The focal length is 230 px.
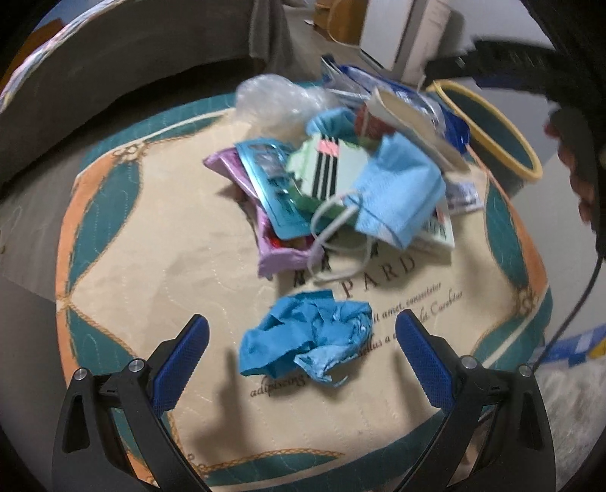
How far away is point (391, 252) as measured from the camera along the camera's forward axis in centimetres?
16.6

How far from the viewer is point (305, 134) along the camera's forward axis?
7.29 inches

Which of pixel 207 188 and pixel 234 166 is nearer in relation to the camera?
pixel 234 166

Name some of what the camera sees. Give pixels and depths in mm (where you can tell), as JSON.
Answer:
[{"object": "purple wrapper", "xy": [273, 249], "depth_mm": 131}, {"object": "striped packet", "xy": [330, 167], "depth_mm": 148}, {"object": "crumpled blue tissue", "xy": [308, 337], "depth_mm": 105}, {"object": "light blue face mask", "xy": [397, 192], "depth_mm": 127}, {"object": "clear plastic bag", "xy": [273, 98]}, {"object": "patterned mat", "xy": [158, 265], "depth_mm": 146}]

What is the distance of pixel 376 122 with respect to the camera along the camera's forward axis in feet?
0.459

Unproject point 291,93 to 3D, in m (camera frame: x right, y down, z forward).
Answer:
(-0.011, -0.143, 0.179)

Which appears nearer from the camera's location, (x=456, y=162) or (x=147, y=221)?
(x=456, y=162)

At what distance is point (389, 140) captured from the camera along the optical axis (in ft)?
0.430

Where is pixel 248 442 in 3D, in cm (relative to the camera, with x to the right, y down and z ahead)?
(-3.3, 11.6, 10.2)

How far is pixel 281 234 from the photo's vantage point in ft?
0.437

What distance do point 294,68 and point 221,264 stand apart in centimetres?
98.5

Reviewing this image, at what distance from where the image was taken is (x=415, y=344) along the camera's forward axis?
0.288ft

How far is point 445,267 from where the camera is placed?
163 mm

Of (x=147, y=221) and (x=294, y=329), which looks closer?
(x=294, y=329)

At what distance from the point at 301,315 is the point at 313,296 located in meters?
0.014

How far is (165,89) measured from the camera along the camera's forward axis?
0.639m

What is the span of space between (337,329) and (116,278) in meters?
0.165

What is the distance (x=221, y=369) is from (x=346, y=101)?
0.743ft
